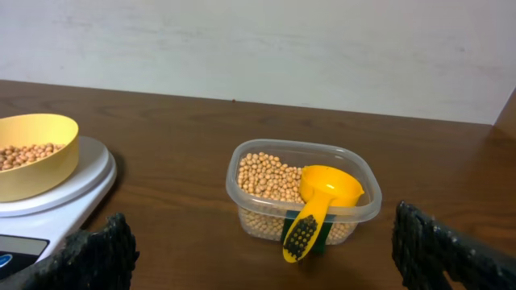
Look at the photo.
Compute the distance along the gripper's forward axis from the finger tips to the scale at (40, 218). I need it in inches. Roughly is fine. 5 inches from the fingertips.
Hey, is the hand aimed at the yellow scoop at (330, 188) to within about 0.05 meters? No.
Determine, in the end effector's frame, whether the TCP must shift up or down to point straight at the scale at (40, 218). In the end effector's frame, pointing straight at the scale at (40, 218) requires the gripper to move down.
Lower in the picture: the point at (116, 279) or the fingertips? In the picture, the point at (116, 279) appears lower than the fingertips.
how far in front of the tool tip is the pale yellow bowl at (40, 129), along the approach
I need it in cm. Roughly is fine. 22 centimeters more.
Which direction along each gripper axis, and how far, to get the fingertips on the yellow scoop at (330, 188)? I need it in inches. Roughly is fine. You'd move 3 inches right, 4 inches down and 7 inches forward.
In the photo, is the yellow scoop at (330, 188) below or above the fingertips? In the photo, the yellow scoop at (330, 188) is above the fingertips.
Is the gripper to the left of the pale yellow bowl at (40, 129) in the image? No.
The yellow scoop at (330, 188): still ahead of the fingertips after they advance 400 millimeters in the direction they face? No.
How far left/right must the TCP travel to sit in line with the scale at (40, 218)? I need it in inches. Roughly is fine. Looks like 9 inches left.
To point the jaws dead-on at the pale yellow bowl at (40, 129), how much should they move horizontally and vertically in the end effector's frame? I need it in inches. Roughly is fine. Go 10 inches left and 2 inches down.
